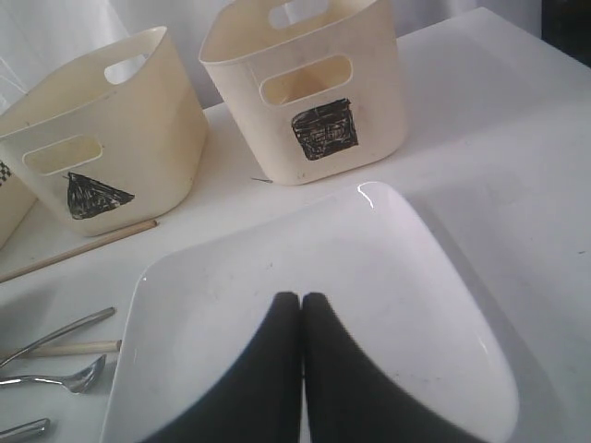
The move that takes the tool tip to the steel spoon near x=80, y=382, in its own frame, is 6.5 inches left, 7.2 inches down and 7.4 inches forward.
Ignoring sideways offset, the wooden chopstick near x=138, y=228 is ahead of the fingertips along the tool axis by 14.7 inches.
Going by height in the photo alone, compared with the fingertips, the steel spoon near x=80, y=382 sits lower.
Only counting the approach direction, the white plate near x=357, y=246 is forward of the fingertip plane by 9.1 inches.
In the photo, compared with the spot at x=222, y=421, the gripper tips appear higher.
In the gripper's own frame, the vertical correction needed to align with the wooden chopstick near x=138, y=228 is 5.2 inches down.
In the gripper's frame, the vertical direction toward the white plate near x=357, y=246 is down.
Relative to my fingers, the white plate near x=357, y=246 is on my right.
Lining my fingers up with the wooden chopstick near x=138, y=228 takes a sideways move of 6.8 inches left.
